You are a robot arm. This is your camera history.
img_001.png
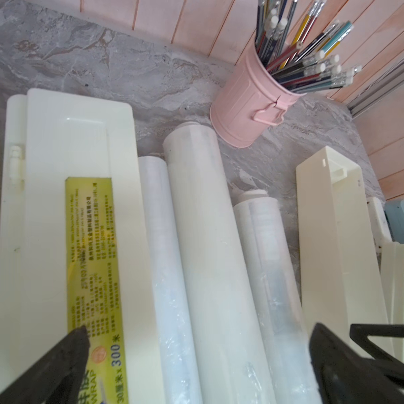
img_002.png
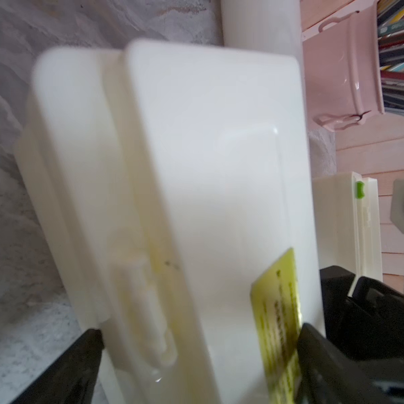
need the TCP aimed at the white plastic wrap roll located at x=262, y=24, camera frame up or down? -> Up.
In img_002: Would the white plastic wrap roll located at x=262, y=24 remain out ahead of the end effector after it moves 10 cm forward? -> Yes.
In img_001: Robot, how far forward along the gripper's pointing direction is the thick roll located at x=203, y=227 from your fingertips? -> Roughly 13.3 cm.
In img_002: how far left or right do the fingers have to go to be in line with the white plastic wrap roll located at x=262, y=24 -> 5.4 cm to the right.
